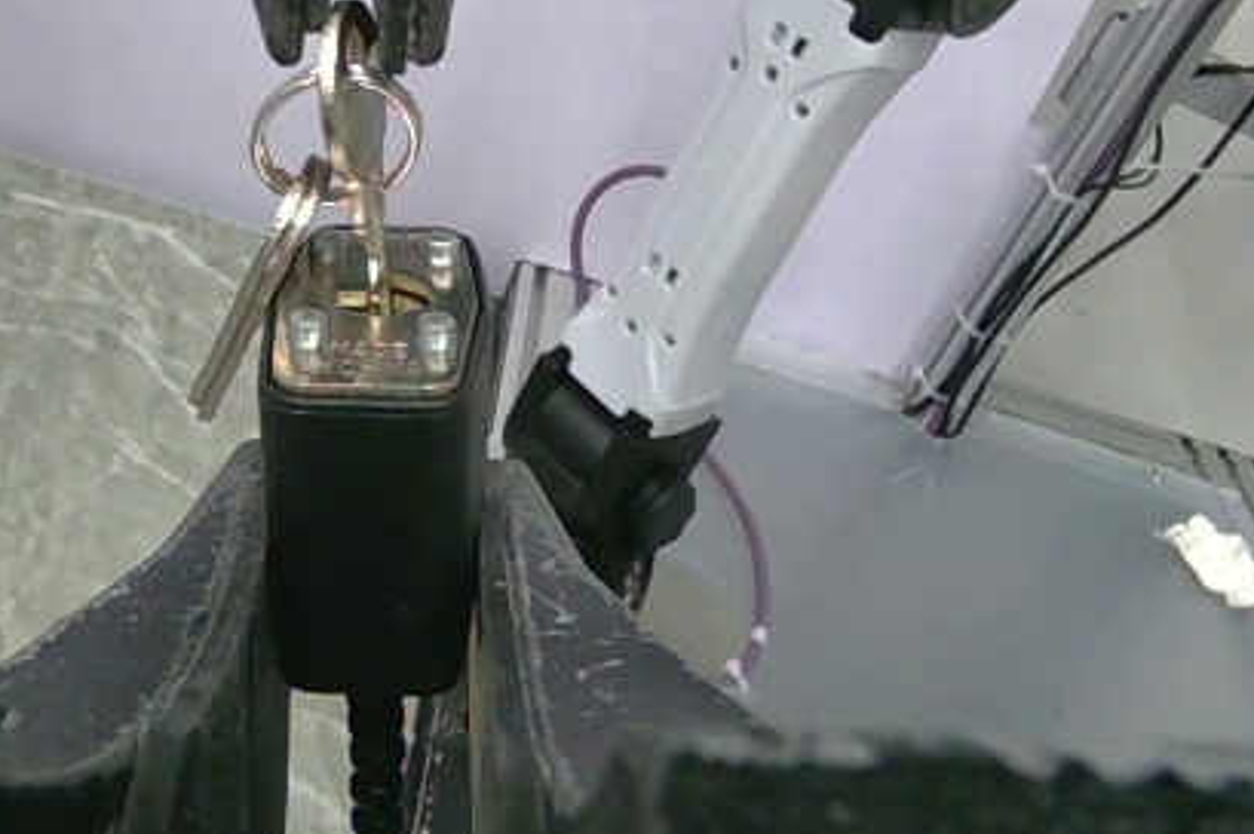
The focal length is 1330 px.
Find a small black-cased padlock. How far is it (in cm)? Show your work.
Position in the image: (372, 378)
Opposite edges: (266, 459), (486, 465)
Size in pixels = √((486 − 266)² + (465 − 459)²) = 220 px
Physical size ≈ 1.9 cm
Depth = focal length × physical size ÷ size in pixels = 1330 × 1.9 ÷ 220 = 11.5 cm
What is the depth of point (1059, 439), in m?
0.92
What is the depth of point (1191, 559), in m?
0.85
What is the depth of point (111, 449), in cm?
67.8
